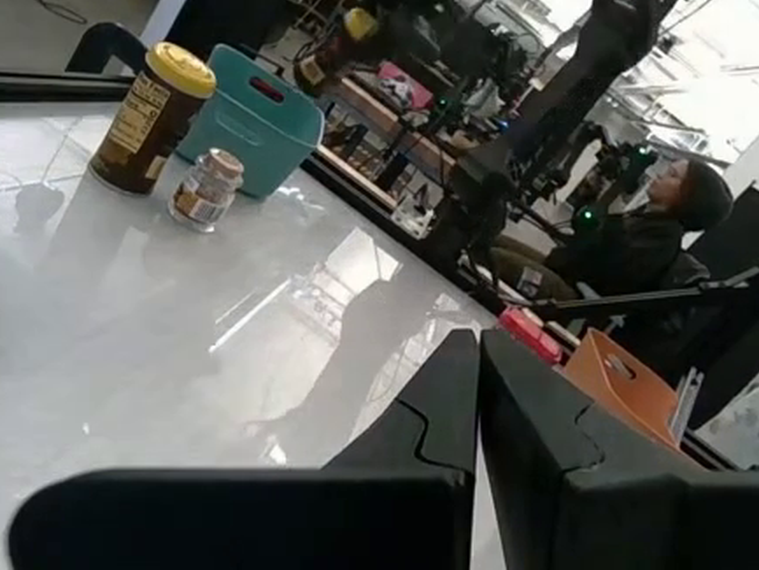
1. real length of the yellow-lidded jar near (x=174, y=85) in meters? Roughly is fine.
0.11 m
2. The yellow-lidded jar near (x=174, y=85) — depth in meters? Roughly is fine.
0.40 m
